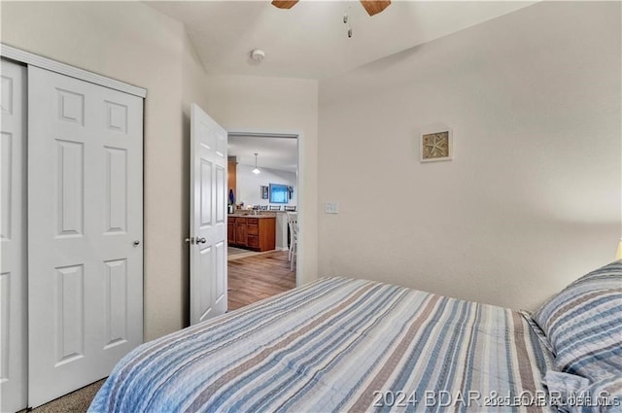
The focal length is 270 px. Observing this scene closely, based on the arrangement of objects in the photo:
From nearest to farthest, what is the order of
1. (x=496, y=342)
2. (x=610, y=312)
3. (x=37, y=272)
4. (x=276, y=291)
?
(x=610, y=312)
(x=496, y=342)
(x=37, y=272)
(x=276, y=291)

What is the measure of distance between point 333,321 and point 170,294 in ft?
4.62

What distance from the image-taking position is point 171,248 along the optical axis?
78.2 inches

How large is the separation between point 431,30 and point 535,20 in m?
0.64

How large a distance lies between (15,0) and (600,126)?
329cm

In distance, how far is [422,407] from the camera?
2.25 ft

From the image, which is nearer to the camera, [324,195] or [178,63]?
[178,63]

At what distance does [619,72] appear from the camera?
1.54 m

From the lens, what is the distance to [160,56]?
192 cm

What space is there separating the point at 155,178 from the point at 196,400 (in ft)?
5.25

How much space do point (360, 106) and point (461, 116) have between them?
2.93 feet

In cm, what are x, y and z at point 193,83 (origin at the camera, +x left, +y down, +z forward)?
(101, -106, 231)

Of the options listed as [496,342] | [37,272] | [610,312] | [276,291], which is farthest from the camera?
[276,291]

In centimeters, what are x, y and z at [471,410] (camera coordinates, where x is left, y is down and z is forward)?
(-41, 52, 68)

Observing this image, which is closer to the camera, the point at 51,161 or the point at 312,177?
the point at 51,161

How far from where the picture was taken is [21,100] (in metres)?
1.44

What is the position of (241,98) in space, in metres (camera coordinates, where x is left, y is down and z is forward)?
(0.71, -1.11, 2.76)

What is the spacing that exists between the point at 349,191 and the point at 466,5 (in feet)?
5.27

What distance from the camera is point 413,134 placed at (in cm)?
227

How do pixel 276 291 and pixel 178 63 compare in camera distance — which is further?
pixel 276 291

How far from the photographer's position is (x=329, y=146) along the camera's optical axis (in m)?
2.75

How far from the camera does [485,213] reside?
195 centimetres

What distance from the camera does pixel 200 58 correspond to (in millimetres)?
2447
